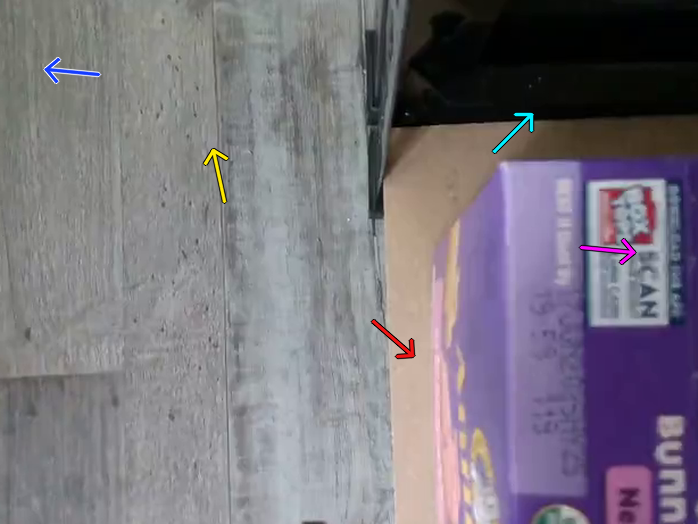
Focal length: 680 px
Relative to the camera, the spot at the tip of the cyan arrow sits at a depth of 0.315 m.
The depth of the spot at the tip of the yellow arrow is 0.399 m.
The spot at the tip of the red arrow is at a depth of 0.317 m.
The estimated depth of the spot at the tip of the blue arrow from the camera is 0.404 m.
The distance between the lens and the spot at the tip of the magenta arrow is 0.116 m.
